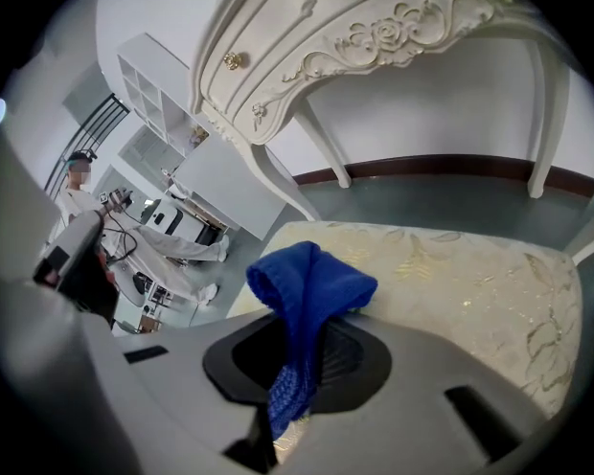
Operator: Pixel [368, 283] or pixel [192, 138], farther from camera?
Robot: Pixel [192, 138].
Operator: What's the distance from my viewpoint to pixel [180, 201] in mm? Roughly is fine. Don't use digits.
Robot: One thousand eight hundred sixty-two millimetres.
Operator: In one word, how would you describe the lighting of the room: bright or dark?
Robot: Bright
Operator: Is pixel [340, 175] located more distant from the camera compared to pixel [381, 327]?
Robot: Yes.
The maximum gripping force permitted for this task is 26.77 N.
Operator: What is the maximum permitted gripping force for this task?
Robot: 26.77 N
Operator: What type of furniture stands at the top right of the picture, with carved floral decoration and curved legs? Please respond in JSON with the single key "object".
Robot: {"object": "table with a drawer"}
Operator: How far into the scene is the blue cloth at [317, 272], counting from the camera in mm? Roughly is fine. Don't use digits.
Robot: One hundred millimetres.
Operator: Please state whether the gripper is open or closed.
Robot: Closed on an item
